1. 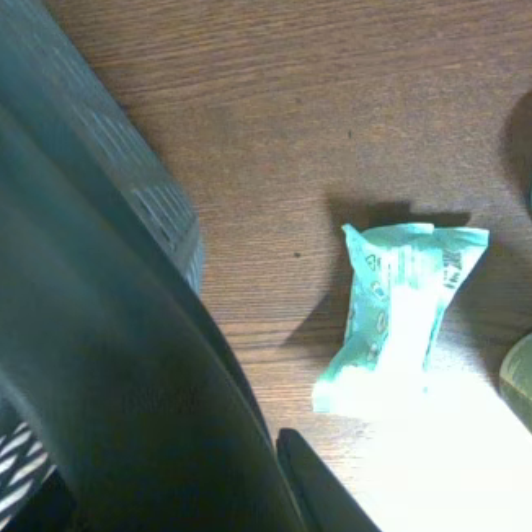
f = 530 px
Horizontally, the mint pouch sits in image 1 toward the right.
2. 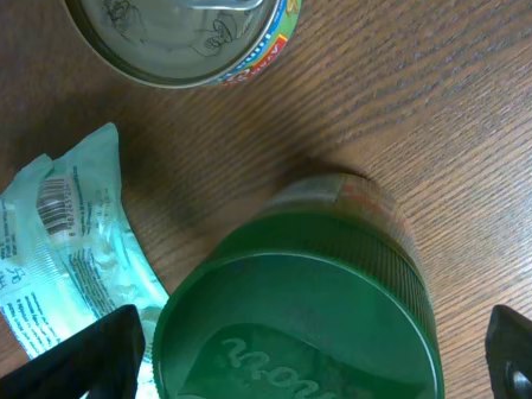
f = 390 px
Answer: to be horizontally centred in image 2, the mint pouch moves right.
